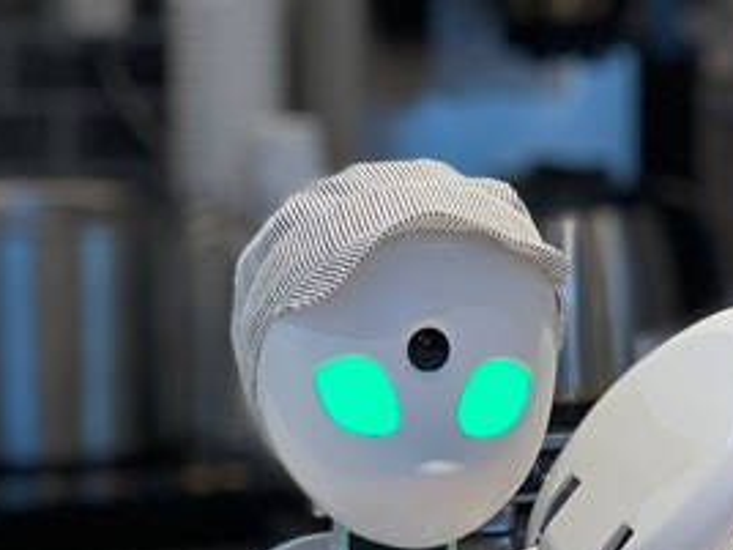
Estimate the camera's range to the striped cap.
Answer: 135 cm
